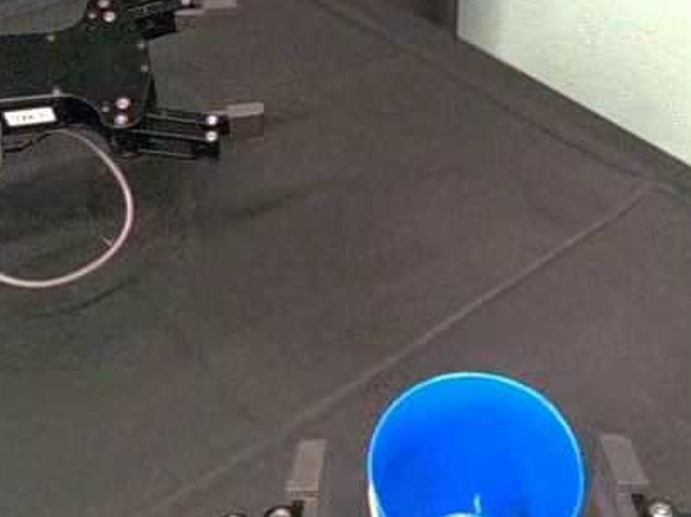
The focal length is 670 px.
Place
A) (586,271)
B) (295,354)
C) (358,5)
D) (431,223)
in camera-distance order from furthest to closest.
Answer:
(358,5), (431,223), (586,271), (295,354)

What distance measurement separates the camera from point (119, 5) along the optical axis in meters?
0.367

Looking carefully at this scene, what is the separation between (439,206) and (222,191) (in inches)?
5.85

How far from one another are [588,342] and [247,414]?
0.182 m

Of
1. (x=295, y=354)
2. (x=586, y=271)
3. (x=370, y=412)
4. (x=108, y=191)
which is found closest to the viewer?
(x=370, y=412)

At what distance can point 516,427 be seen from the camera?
23.2 centimetres

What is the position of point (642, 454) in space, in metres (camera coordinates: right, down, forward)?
(0.140, 0.093, 0.304)

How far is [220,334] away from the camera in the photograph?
37.7 centimetres

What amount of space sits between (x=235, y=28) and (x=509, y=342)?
17.19 inches

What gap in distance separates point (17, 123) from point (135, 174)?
0.477 ft

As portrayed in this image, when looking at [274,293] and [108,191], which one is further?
[108,191]

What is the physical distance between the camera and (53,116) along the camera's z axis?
1.130ft

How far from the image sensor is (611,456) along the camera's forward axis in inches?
6.35

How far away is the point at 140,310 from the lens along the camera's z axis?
394mm

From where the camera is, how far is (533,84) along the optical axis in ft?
1.796

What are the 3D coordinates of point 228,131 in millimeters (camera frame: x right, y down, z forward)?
(-59, -65, 352)

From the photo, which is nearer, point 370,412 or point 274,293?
point 370,412

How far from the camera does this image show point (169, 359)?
1.205 ft

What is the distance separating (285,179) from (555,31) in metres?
0.558

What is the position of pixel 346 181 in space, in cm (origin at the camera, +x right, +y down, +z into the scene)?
(0.2, -5.4, 46.8)

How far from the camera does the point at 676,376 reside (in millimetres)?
332

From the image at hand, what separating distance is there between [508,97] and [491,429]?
1.186ft

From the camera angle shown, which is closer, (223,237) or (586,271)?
(586,271)
